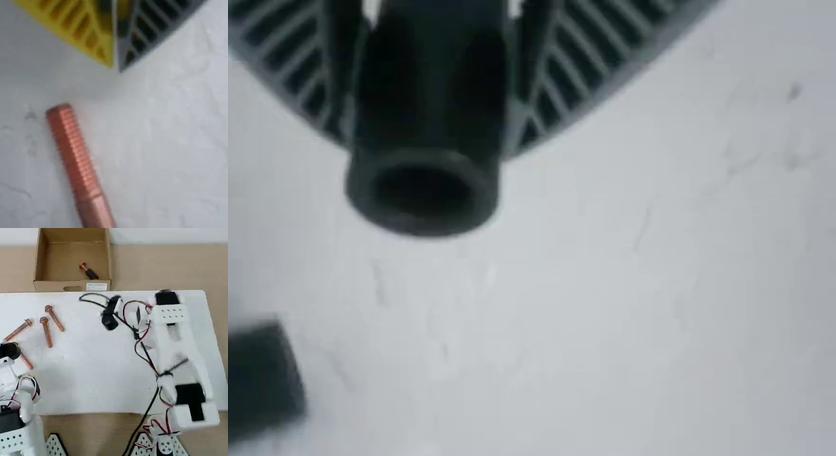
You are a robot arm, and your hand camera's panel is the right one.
- What is the distance between the camera and the surface at 252,317? Give it in m.
- 0.205 m
